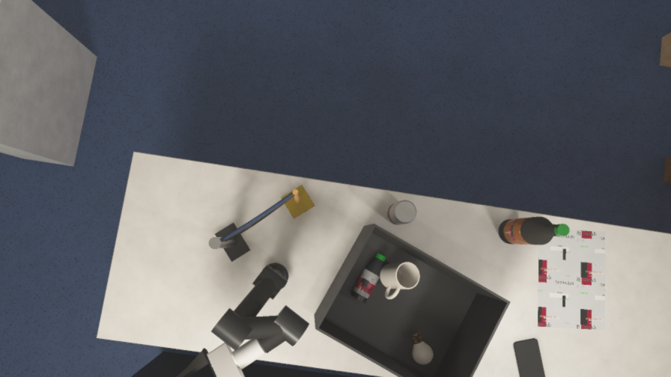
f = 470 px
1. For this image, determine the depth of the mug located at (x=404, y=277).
4.4 ft
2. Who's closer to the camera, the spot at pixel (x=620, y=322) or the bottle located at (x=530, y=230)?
the bottle located at (x=530, y=230)
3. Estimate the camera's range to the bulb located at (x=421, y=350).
4.4 ft
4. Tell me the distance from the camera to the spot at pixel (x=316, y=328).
3.8 ft
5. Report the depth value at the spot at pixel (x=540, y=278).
4.7 ft
